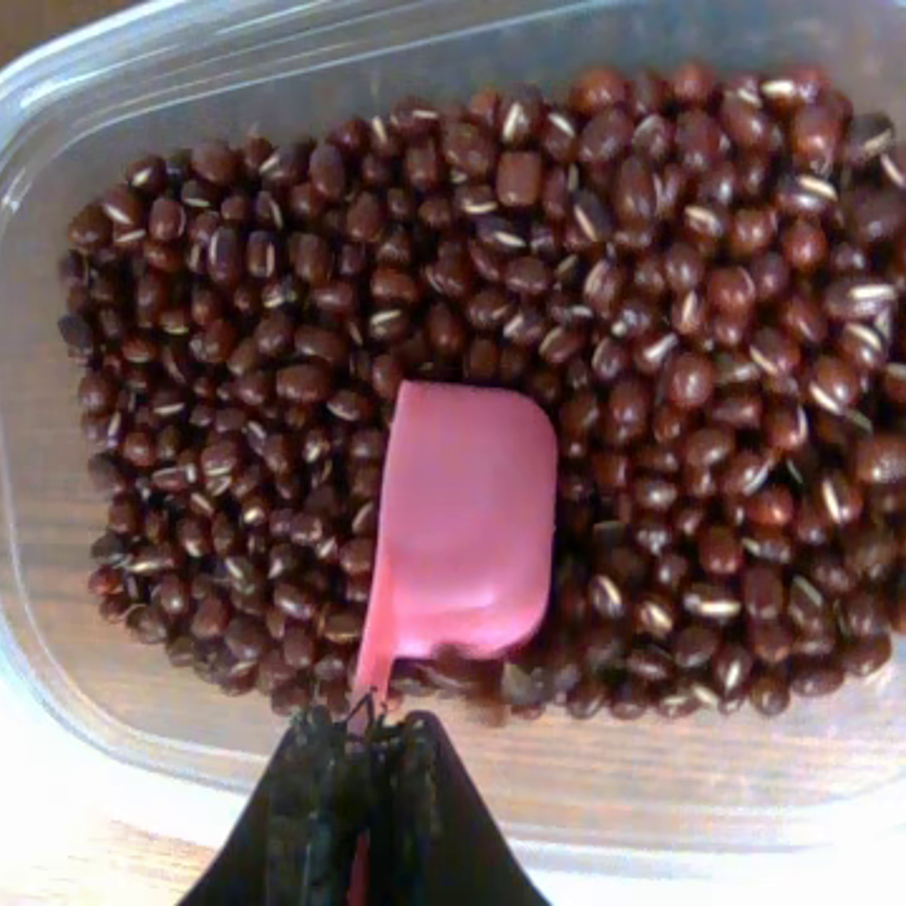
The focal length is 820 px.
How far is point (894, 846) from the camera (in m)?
0.09
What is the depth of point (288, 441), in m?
0.14
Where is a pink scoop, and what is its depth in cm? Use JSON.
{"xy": [471, 461], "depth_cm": 11.4}
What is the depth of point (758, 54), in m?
0.10
